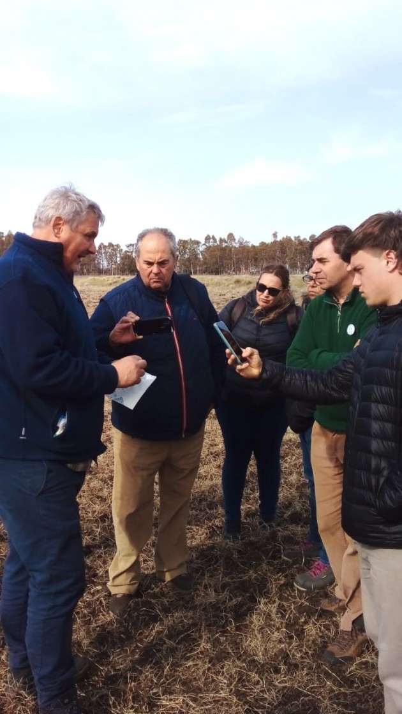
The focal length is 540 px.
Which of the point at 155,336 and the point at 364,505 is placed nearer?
the point at 364,505

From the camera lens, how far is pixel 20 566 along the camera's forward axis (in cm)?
272

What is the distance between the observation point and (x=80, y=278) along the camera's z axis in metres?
68.6

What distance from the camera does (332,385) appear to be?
2701 mm

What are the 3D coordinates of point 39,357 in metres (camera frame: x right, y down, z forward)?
(-0.67, 0.00, 2.25)

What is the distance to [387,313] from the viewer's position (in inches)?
84.3

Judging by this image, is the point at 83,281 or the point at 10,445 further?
the point at 83,281

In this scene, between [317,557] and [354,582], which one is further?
[317,557]

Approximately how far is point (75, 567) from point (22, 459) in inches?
22.4

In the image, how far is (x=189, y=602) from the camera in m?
3.67

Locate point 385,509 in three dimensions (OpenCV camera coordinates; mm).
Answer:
(697, 579, 2053)

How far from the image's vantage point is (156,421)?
347 cm

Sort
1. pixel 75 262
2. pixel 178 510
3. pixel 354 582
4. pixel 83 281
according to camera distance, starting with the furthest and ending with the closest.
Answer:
1. pixel 83 281
2. pixel 178 510
3. pixel 354 582
4. pixel 75 262

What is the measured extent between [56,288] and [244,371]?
106 centimetres

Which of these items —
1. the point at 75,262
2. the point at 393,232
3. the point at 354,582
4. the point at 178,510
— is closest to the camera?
the point at 393,232

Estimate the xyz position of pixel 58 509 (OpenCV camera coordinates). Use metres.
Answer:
(-0.64, 0.68, 2.44)

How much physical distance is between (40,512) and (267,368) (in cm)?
131

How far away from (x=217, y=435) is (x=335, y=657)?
401cm

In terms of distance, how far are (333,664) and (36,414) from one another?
7.27ft

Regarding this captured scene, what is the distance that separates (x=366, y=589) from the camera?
2.33 meters

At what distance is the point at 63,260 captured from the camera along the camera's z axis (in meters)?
2.52

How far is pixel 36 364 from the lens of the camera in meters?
2.24

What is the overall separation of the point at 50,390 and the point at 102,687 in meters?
1.73
